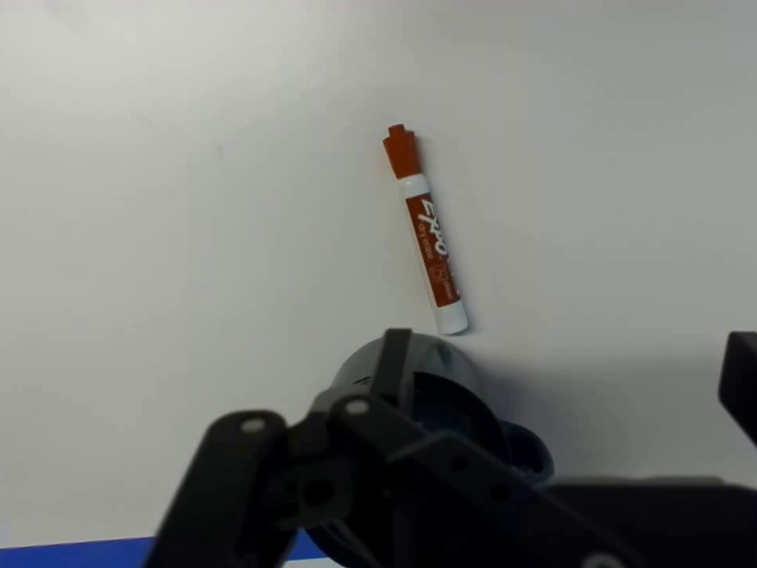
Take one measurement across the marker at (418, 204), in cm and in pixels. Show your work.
Physical size ≈ 12.8 cm
Edges: (395, 124), (457, 334)
Size in pixels = √((457 - 395)² + (334 - 124)²) = 219 px
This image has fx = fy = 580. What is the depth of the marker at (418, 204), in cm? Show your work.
Depth = focal length × physical size / size in pixels = 580 × 12.8 / 219 = 33.9 cm
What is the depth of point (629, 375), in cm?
36.6
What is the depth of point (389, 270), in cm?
34.6
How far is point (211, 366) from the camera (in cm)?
35.0
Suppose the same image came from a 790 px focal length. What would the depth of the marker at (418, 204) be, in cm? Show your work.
Depth = focal length × physical size / size in pixels = 790 × 12.8 / 219 = 46.2 cm
